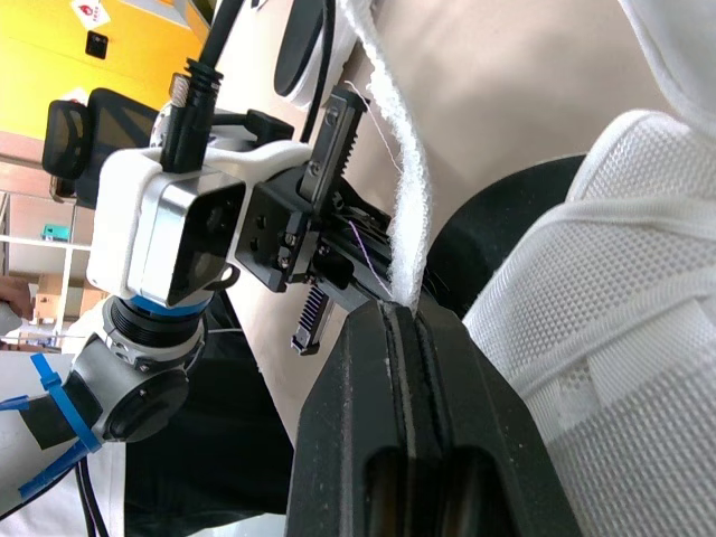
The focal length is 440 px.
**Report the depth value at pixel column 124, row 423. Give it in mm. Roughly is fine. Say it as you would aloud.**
two hundred seventy-eight millimetres

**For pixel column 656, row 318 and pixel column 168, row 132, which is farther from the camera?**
pixel column 168, row 132

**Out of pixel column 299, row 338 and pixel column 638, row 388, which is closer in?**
pixel column 638, row 388

